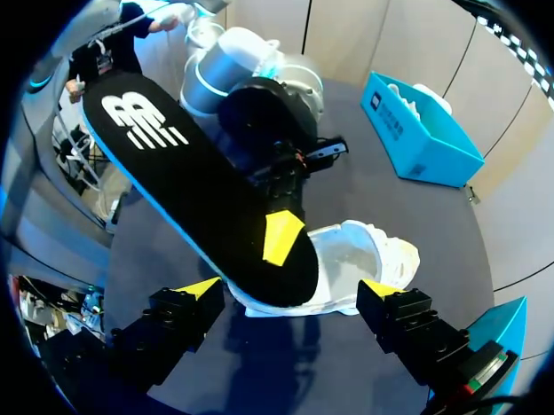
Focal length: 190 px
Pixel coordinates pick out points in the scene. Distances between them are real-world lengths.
Q: Length of the straight line joining point <329, 237> and point <222, 116>? Roughly is fine.
A: 164 millimeters
Q: Which object has the greater depth, point <209, 363> or point <403, 238>?
A: point <403, 238>
Q: How far are point <209, 363> and point <435, 241> from each other? Roughly is fine.
A: 491 millimeters
Q: Straight-line distance, point <170, 124> to point <132, 256>? Roughly is fine.
A: 308 millimeters
Q: How far into the scene is point <329, 237>, counting from the camera? Roughly is fine.
A: 193 millimeters
Q: checking depth order, point <170, 124> or point <132, 256> nearer the camera?
A: point <170, 124>
